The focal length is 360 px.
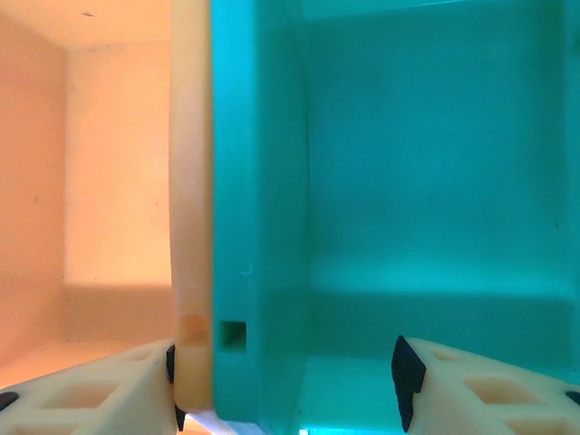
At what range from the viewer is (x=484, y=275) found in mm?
142

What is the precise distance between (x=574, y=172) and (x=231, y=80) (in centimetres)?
13.3

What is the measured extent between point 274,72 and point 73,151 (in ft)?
0.413

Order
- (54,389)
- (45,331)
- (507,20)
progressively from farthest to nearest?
(45,331) → (507,20) → (54,389)

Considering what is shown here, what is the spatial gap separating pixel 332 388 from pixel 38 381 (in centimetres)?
9.4

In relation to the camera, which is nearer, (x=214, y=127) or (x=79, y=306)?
(x=214, y=127)

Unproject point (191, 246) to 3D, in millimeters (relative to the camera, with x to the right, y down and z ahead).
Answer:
(-21, 5, 75)

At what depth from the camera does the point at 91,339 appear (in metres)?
0.172

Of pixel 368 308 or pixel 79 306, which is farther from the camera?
pixel 79 306

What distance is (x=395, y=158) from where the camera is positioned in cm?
14.8

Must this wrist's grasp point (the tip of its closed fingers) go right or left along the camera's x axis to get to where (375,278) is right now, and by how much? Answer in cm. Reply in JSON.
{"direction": "right", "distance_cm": 3.5}

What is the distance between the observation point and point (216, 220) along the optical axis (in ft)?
0.239

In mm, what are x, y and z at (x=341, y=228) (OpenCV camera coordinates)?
(22, 3, 153)

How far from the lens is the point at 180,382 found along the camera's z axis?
2.93 inches

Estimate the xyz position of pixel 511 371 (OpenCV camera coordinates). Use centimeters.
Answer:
(4.4, 3.0, 7.1)

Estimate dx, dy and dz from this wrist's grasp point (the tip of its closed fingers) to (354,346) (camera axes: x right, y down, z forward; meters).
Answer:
(0.026, 0.017, 0.056)

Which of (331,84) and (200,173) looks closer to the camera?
(200,173)

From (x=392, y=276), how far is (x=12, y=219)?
0.164 meters

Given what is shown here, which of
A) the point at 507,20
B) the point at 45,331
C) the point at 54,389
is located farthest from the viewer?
the point at 45,331

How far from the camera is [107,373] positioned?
2.78 inches

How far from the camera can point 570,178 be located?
0.134 metres

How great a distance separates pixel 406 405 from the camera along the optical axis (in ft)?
0.279

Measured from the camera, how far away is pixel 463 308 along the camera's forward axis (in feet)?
0.469

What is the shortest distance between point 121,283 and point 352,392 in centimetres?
11.5

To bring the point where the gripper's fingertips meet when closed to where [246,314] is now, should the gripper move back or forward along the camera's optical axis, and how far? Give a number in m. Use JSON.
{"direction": "back", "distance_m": 0.021}

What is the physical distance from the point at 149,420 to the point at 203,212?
43 millimetres

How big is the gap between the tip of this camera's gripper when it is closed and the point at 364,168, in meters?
0.087
